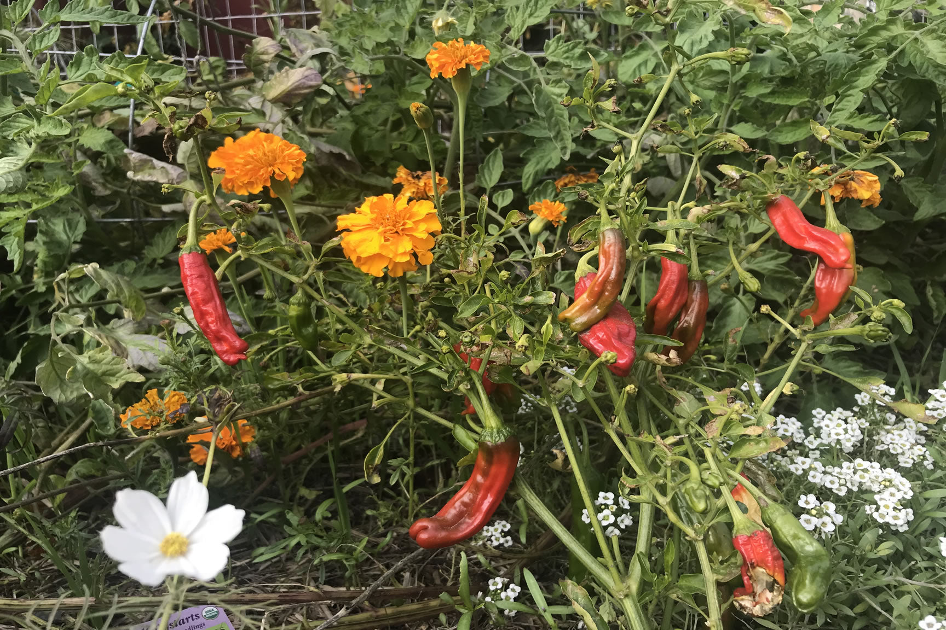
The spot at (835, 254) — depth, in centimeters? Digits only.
64.5
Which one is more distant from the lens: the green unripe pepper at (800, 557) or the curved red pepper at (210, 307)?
curved red pepper
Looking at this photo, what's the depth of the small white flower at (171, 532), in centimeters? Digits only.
48.5
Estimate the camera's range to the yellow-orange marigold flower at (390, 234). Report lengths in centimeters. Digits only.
62.6
